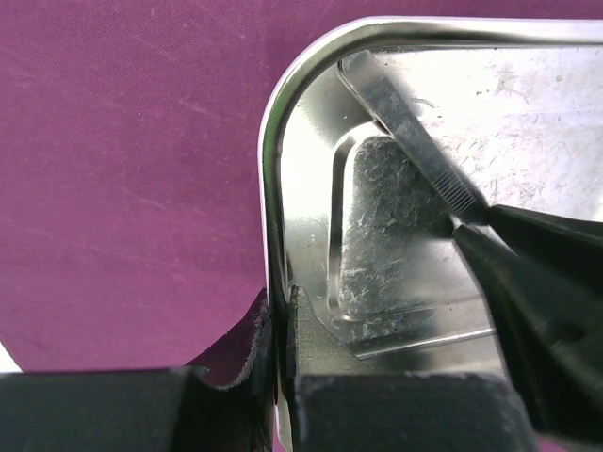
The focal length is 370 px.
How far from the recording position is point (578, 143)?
0.15 meters

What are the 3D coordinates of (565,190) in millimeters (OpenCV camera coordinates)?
(109, -16, 153)

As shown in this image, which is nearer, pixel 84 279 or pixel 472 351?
pixel 472 351

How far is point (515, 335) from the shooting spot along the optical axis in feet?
0.35

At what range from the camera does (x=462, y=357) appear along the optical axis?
0.18 m

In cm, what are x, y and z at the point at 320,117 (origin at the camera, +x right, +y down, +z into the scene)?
(0.5, -3.9, 12.9)

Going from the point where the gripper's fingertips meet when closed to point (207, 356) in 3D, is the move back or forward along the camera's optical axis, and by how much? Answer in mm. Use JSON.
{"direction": "back", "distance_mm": 68}

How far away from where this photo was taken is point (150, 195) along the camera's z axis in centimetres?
18.9

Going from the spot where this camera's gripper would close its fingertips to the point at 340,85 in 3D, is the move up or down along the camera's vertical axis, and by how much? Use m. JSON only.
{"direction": "up", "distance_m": 0.074}

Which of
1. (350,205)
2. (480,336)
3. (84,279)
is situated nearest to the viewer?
(350,205)

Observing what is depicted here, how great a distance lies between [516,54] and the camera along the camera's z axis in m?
0.13

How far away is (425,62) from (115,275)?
195 millimetres

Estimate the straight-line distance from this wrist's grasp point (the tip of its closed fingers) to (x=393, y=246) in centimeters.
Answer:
4.7

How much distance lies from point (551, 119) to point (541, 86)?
14mm

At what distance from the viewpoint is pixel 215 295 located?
220 mm

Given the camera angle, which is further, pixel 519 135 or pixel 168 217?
pixel 168 217

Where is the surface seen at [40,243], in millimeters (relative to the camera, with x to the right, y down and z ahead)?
(-149, 8, 203)

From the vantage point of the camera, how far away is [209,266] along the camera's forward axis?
0.21 m

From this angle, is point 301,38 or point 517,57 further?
point 301,38

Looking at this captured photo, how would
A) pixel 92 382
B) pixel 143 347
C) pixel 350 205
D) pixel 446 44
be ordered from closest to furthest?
pixel 92 382 < pixel 446 44 < pixel 350 205 < pixel 143 347

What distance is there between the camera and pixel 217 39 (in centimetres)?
15.4

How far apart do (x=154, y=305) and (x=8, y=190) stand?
9.7cm

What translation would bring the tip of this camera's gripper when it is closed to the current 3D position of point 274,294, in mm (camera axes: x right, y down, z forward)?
(-2, -3, -29)

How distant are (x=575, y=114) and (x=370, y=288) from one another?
10.6 cm

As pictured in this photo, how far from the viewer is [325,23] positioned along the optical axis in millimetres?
151

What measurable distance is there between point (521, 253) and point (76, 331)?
0.842 ft

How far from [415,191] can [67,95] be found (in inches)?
6.29
